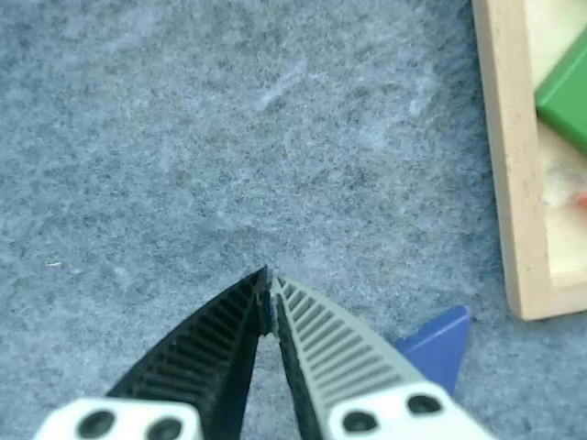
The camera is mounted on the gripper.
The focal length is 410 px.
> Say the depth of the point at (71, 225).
0.145 m
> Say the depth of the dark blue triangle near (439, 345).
0.135 m
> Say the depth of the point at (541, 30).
0.118 m
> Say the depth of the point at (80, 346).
0.156 m
